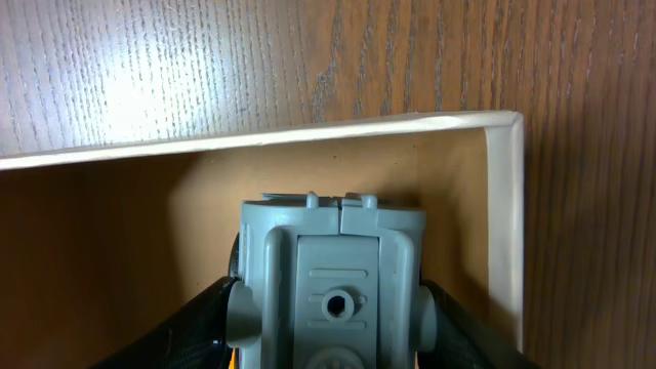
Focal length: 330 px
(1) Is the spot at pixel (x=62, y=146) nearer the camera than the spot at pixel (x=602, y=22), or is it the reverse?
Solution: For the spot at pixel (x=62, y=146) versus the spot at pixel (x=602, y=22), closer to the camera is the spot at pixel (x=602, y=22).
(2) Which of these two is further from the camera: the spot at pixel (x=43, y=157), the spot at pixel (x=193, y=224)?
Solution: Of the spot at pixel (x=43, y=157) and the spot at pixel (x=193, y=224), the more distant from the viewpoint is the spot at pixel (x=193, y=224).
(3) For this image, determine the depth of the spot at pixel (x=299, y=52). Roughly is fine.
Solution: The z-distance from the camera to the spot at pixel (x=299, y=52) is 16cm.
